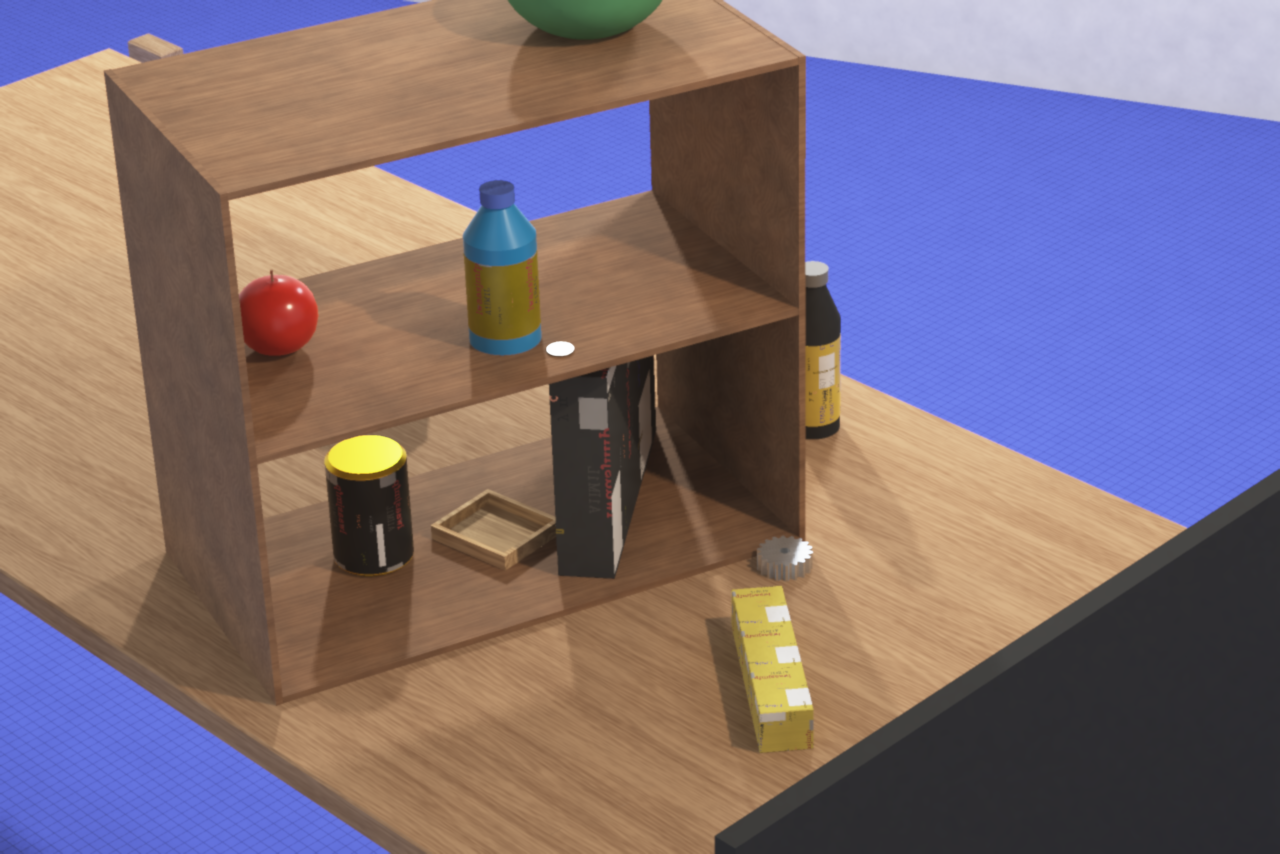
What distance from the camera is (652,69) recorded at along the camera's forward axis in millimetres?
2456

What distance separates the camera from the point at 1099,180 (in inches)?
211.03

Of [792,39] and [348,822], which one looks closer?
[348,822]

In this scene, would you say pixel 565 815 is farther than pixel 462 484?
No

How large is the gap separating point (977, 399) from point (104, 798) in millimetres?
1588

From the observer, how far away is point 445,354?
2535mm

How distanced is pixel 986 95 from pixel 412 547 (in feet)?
10.59

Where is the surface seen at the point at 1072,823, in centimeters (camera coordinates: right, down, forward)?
(34.4, 31.6, 233.5)

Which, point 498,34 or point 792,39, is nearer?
point 498,34

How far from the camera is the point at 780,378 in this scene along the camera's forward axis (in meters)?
2.66

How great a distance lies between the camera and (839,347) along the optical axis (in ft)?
9.33

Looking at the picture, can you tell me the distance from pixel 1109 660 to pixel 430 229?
1.25 metres

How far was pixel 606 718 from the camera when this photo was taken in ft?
8.15

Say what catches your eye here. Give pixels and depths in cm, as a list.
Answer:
- box (772, 669): 246.8 cm
- bottle (501, 274): 249.1 cm

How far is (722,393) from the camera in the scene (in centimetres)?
278.0

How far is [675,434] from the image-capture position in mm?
2878

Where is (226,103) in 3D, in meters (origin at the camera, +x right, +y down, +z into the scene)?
(-0.341, -0.267, 2.420)

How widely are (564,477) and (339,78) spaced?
1.355ft
